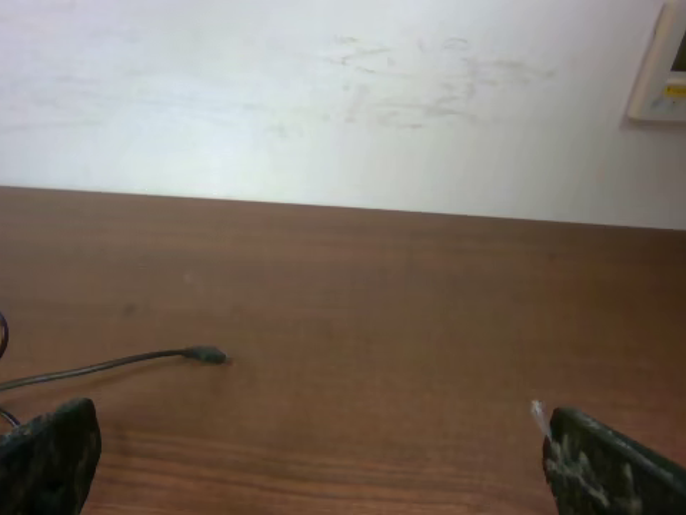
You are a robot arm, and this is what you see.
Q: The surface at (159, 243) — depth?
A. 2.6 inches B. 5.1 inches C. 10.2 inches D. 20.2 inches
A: D. 20.2 inches
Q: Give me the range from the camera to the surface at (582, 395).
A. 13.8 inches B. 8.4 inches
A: A. 13.8 inches
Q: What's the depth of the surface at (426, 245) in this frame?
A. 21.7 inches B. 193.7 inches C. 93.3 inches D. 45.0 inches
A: A. 21.7 inches
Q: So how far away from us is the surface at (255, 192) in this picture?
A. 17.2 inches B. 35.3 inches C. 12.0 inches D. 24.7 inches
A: D. 24.7 inches
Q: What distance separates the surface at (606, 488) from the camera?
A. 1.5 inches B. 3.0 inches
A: B. 3.0 inches
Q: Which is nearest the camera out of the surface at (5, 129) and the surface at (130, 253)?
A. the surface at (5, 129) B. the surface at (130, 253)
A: B. the surface at (130, 253)
